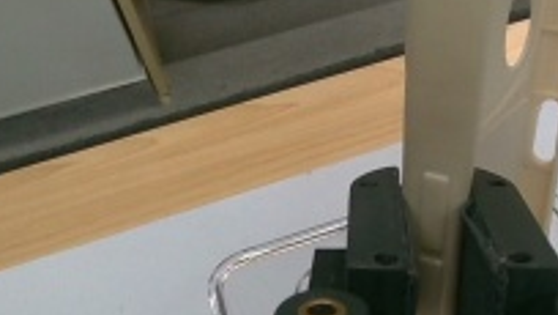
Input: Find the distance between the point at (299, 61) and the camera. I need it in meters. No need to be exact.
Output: about 1.50 m
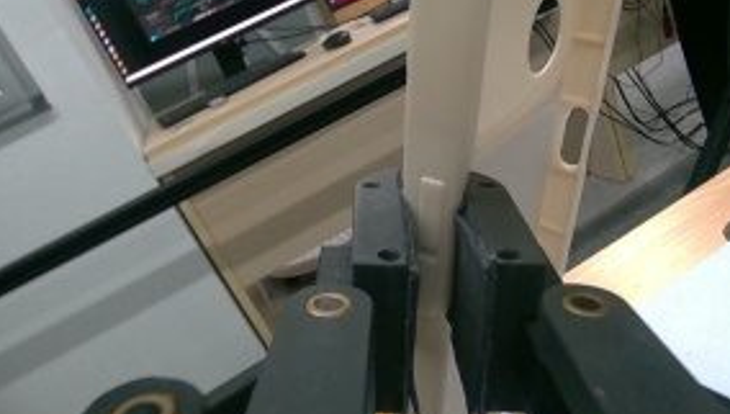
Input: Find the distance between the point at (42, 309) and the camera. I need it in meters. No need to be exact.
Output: about 1.26 m
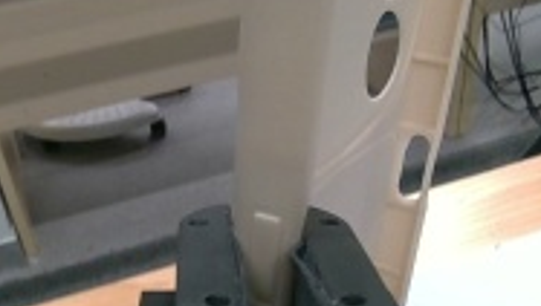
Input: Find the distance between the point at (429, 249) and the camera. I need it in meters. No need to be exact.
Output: about 0.43 m
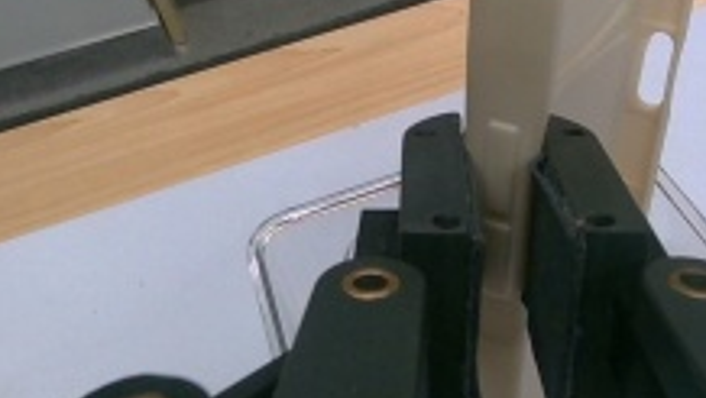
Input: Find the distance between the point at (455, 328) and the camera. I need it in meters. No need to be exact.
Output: about 0.08 m
